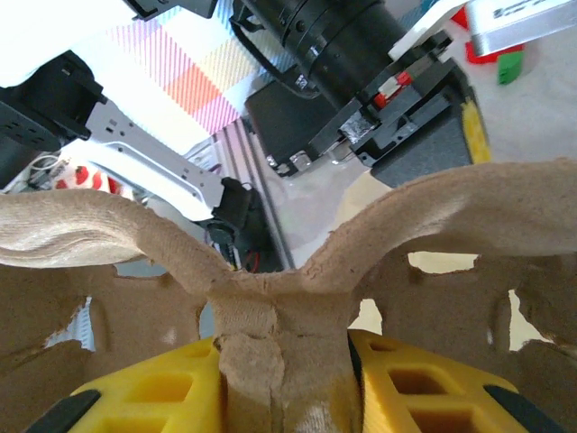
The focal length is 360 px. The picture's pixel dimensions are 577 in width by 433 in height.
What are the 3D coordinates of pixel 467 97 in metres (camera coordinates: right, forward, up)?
(0.102, 0.195, 0.066)

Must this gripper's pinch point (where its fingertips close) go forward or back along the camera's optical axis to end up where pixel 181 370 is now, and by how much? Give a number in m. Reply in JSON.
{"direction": "back", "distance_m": 0.023}

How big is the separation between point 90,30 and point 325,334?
0.263 meters

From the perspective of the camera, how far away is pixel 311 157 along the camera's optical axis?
0.622m

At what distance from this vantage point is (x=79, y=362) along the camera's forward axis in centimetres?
10.7

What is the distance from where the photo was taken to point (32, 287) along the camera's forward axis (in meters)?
0.100

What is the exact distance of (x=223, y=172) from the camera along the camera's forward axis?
0.752m

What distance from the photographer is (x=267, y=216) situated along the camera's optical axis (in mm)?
639

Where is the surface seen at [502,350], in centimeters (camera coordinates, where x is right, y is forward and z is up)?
(5.8, 9.4, -3.6)

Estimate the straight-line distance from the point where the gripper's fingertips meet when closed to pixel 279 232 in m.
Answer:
0.523

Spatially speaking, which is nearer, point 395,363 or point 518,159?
point 395,363

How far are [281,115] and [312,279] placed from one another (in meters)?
0.612

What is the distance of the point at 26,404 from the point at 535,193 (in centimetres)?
13.5

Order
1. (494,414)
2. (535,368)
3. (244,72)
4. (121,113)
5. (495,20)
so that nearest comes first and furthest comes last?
1. (494,414)
2. (535,368)
3. (495,20)
4. (121,113)
5. (244,72)

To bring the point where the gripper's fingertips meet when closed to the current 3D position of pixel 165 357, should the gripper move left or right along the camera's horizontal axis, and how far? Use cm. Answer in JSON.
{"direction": "left", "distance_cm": 2.7}

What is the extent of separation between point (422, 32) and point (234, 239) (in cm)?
43.5

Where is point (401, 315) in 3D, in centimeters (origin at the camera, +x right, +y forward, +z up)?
(3.1, 9.2, -2.5)

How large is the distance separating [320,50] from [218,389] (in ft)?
0.598

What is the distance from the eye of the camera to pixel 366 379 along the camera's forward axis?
0.065 metres

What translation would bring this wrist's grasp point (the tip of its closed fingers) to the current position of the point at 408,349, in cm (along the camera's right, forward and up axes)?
(2.6, -1.6, 0.6)

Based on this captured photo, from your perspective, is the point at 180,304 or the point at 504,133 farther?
the point at 504,133

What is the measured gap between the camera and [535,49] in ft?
1.757

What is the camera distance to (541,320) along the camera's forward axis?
9.5 cm

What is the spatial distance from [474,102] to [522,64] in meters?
0.445

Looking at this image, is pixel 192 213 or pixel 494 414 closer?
pixel 494 414

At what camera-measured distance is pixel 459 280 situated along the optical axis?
9.3cm

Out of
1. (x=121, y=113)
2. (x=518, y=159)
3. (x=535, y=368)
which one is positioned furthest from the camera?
(x=518, y=159)
